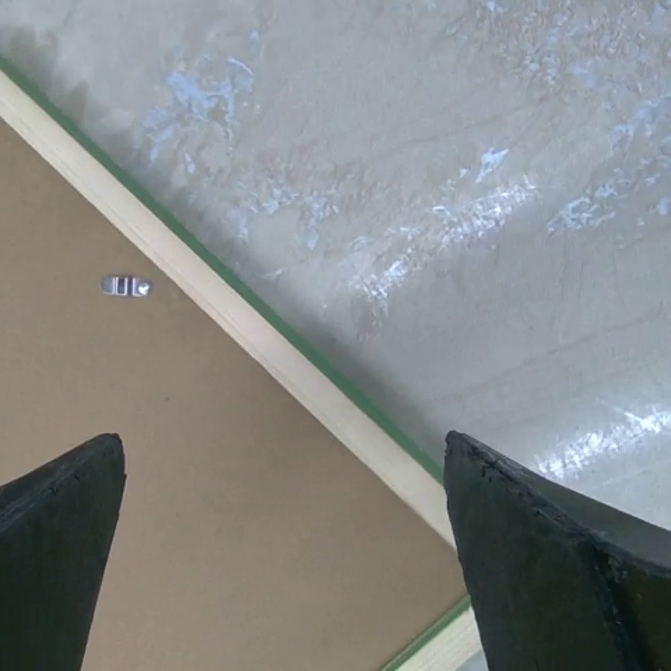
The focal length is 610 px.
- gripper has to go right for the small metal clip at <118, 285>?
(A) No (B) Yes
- (A)
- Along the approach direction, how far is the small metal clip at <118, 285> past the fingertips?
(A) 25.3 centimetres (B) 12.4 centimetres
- (B)
